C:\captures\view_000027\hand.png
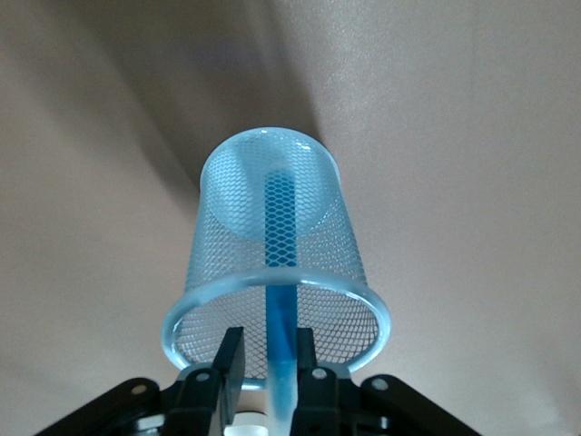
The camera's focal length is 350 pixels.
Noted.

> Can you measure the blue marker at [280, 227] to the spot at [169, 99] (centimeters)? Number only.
8.7
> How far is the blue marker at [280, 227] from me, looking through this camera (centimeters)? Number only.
13.2
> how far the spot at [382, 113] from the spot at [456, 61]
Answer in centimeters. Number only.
3.9
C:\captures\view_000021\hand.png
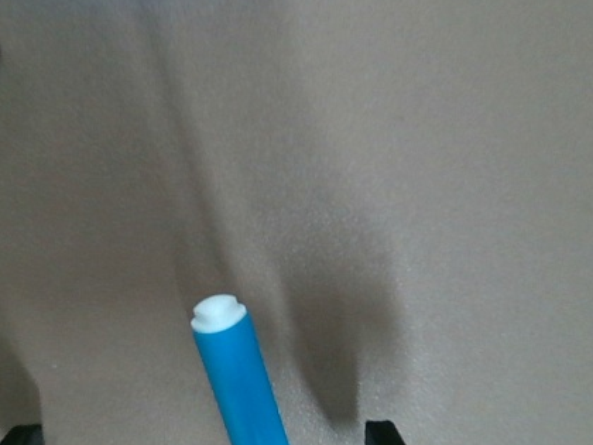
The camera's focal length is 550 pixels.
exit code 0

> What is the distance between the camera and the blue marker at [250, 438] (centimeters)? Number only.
14.1
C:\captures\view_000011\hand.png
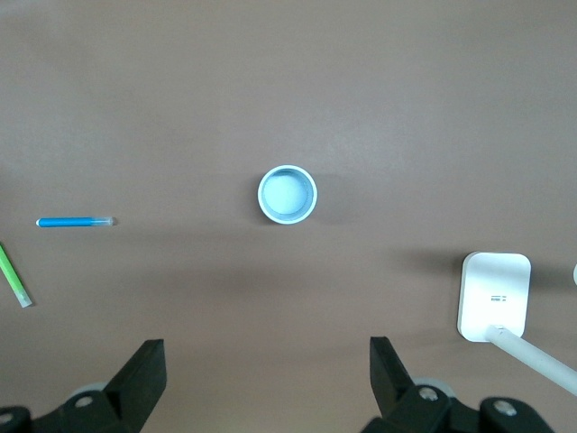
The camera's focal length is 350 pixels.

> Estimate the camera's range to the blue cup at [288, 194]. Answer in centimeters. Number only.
61.7
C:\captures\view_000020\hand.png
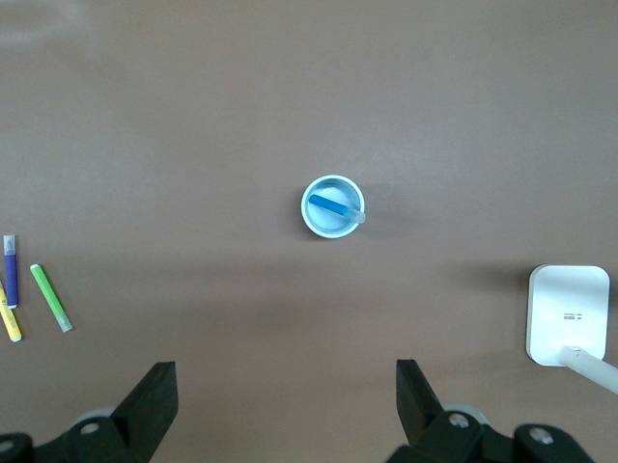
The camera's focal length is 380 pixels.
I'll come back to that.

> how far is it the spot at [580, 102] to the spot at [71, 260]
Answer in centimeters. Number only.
89.5
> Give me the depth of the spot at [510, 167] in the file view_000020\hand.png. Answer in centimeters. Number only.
60.3
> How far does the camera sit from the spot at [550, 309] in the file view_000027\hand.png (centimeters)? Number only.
31.4
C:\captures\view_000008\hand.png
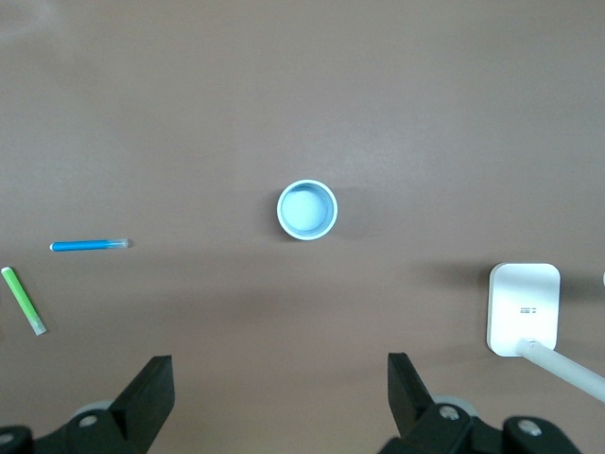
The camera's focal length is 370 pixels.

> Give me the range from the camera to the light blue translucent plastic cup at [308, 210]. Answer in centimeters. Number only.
63.1
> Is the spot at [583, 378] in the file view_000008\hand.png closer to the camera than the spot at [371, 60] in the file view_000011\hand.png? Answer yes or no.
yes
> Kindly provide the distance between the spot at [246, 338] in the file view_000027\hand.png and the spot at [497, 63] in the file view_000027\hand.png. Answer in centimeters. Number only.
17.5
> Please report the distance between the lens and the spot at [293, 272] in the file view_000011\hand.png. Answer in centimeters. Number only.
63.9
